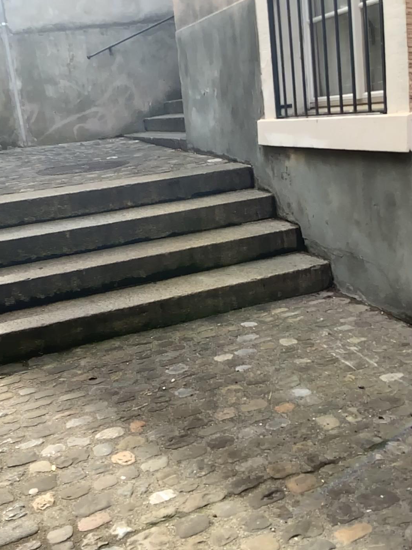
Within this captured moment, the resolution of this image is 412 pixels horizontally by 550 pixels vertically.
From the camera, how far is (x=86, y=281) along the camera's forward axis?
3.32 meters

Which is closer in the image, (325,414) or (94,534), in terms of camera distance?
(94,534)

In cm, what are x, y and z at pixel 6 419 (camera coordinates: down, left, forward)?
(53, 74, 234)

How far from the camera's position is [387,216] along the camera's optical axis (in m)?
2.83

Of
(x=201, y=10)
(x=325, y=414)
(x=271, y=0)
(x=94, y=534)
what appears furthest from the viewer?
(x=201, y=10)

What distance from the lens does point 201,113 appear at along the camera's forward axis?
4800mm

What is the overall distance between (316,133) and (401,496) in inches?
75.3

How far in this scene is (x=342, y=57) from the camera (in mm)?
3318

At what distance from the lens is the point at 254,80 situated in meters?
3.82

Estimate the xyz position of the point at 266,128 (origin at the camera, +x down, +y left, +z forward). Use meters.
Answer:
(-0.85, -0.35, 3.56)

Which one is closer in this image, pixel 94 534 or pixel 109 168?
pixel 94 534

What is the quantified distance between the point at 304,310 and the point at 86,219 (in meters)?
1.39

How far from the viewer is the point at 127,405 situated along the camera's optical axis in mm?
2377

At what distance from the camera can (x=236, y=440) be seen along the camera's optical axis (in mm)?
2057

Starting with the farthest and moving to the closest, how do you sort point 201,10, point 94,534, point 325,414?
point 201,10 → point 325,414 → point 94,534

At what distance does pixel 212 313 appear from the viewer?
324cm

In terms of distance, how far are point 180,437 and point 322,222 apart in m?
1.74

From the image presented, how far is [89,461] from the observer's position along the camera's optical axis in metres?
2.02

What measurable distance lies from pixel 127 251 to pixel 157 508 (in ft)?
6.36

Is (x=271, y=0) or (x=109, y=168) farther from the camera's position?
(x=109, y=168)

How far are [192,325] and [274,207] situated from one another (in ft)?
3.94

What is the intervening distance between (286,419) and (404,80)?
1452 mm

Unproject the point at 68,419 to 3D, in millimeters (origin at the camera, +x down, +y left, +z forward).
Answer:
(523, 498, 2302)
